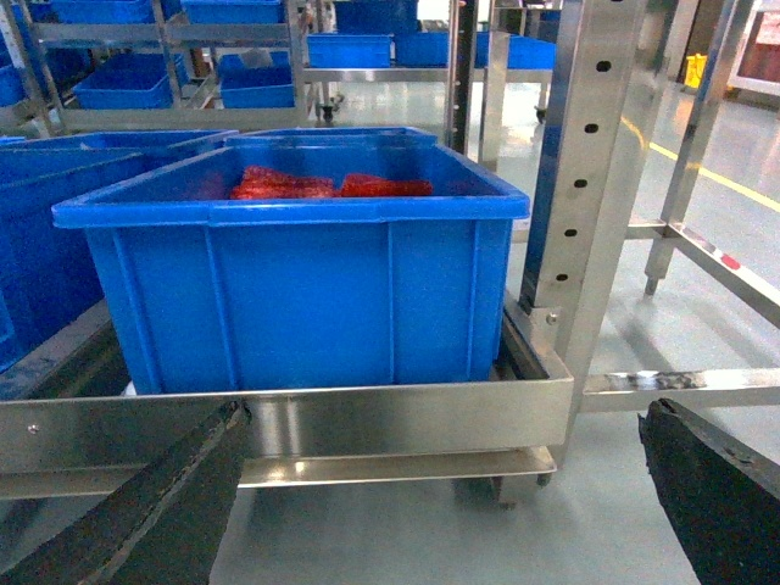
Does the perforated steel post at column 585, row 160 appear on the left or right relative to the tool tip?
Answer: right
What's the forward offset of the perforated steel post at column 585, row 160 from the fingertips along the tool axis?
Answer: 37.3cm
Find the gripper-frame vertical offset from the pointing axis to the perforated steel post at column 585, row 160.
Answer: down 3.8cm
